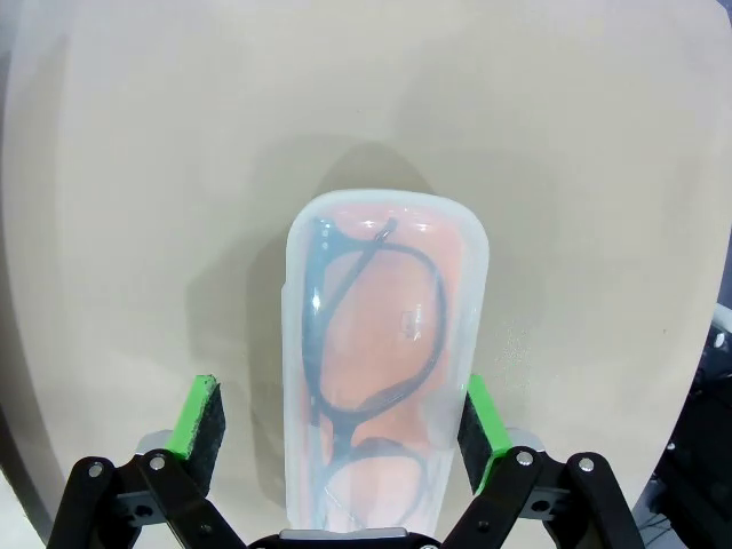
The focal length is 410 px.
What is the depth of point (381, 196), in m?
0.121
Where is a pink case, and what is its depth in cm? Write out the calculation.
Pixel: (383, 343)
Opposite edges: (282, 353), (470, 372)
Span in pixels = √((470 - 282)² + (372 - 353)²) = 189 px
Actual span ≈ 6.2 cm
Depth = focal length × actual span / span in pixels = 410 × 6.2 / 189 = 13.4 cm
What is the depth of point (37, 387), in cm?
15.0
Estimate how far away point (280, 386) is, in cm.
15.8
